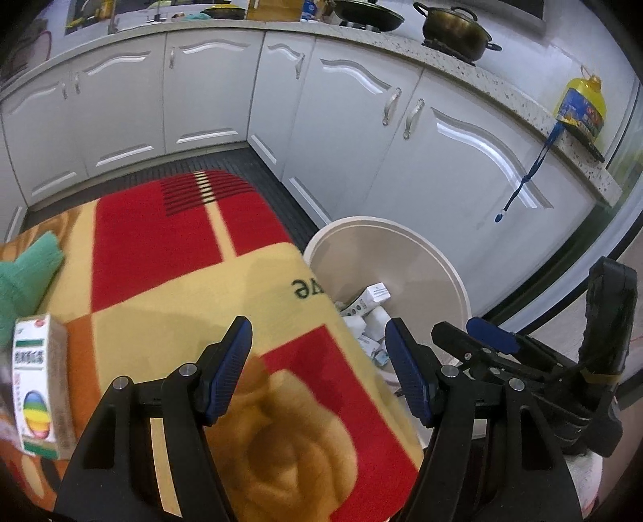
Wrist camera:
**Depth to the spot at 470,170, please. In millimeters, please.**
~402 mm.

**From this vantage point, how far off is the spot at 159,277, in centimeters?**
~16.8 cm.

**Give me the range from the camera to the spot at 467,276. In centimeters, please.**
~48.5 cm.

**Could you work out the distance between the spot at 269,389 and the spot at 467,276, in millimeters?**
~504 mm.

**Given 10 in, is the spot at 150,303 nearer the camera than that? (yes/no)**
Yes.

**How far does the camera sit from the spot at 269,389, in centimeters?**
~14.3 cm.

